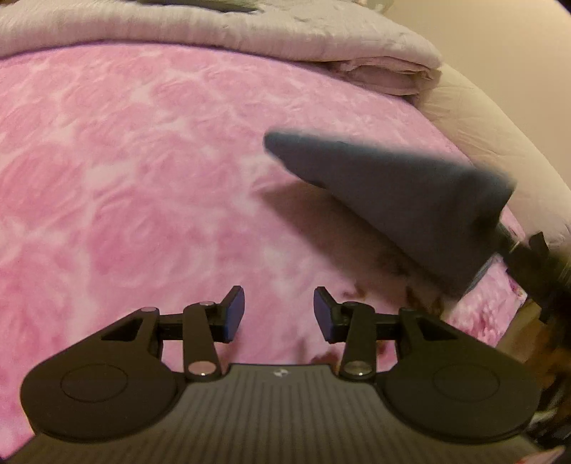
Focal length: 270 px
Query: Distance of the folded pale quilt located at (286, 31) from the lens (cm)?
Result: About 58.2 cm.
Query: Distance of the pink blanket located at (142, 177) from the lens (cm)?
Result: About 23.2 cm.
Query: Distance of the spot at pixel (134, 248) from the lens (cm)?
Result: About 18.2 cm.
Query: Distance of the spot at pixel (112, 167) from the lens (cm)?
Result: About 22.7 cm.
